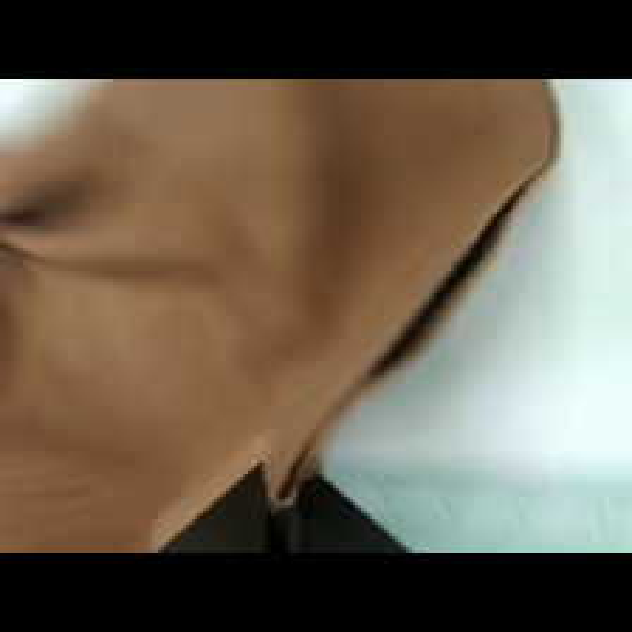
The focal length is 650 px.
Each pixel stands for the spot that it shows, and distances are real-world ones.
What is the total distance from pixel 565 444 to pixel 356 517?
193mm

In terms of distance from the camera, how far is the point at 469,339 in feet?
1.041

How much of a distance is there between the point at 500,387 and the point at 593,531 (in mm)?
78

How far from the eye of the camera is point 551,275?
0.289 metres

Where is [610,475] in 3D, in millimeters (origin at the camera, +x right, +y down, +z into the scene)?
(152, 56, 293)

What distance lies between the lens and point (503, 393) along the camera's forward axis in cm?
31.5

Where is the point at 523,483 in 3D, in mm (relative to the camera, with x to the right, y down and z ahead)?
(123, 65, 319)

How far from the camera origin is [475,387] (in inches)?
12.72

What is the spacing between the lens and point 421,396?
33.8cm

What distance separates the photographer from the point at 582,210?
0.275 m

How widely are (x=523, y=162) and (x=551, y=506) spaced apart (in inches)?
6.39

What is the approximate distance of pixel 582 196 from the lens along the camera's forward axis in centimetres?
27.4

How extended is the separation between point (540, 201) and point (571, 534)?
0.516 feet

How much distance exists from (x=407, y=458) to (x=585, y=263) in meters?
0.136

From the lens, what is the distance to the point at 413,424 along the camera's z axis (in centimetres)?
34.7

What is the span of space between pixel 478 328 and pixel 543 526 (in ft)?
0.335

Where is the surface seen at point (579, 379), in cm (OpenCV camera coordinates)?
(13.8, 1.3, 29.2)

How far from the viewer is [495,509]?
0.330 metres
